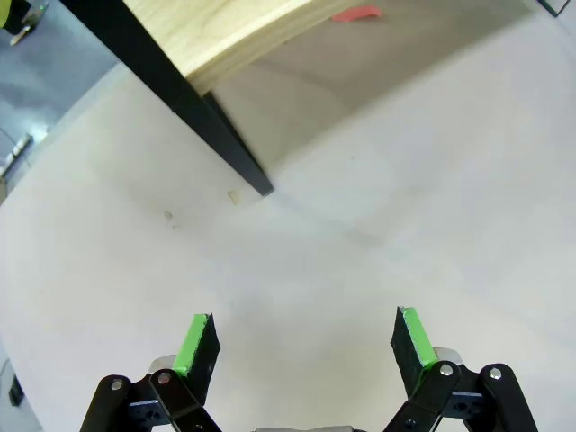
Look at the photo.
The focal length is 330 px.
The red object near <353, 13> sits 26.8 centimetres from the camera.
